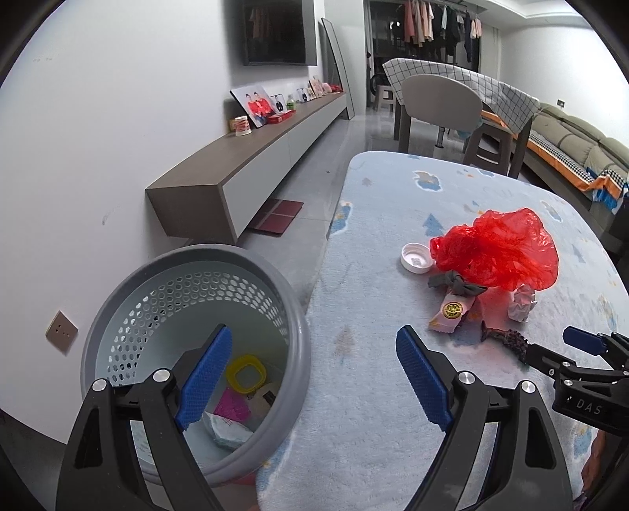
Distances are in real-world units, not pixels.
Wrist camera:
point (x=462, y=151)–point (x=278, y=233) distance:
2131 millimeters
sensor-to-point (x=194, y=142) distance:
788 millimeters
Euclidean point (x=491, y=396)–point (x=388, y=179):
414 millimeters
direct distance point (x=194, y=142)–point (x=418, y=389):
1030 millimeters
